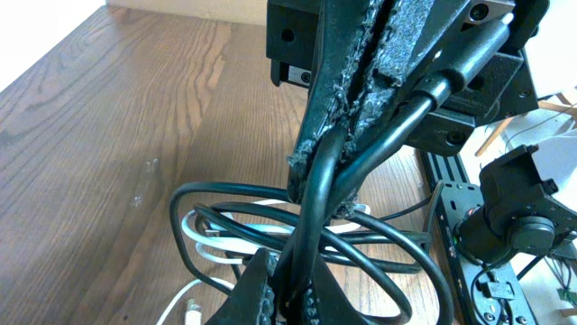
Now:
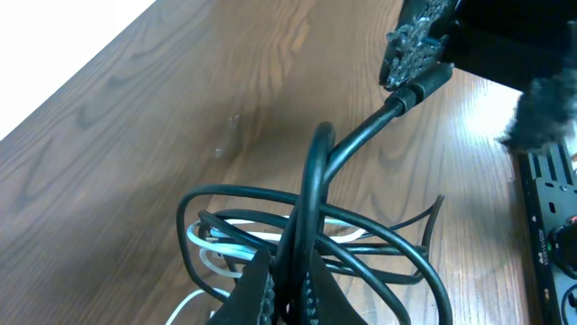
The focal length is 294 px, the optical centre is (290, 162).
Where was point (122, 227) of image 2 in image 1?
[21, 307]
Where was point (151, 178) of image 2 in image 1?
[58, 241]
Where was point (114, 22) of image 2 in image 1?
[1, 71]
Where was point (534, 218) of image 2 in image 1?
[442, 217]
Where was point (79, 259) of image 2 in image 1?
out of view
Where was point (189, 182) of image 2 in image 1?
[105, 238]
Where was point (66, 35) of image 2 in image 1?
out of view
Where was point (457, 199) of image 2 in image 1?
[377, 211]
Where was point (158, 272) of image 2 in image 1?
out of view
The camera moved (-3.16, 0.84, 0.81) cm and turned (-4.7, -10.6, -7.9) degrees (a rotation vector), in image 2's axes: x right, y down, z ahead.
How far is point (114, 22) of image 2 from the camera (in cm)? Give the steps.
In image 1: (1, 71)
Lens distortion: small
With the camera's turn undone = (1, 71) rotated by (4.7, 10.6, 7.9) degrees = (100, 27)
Shift in x = 100 − 114 = -14 px
Pixels from centre = 100 − 290 = -190 px
Depth = (focal length × move right − pixels from centre × move ahead) / shift = (294 × (-3.16) − (-190) × 0.81) / (-14) = (-929.04 − (-153.9)) / (-14) = -775.14 / (-14) = 55.4 cm
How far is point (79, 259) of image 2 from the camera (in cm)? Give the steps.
In image 1: out of view, so can't triangulate
Depth ≈ 33.4 cm
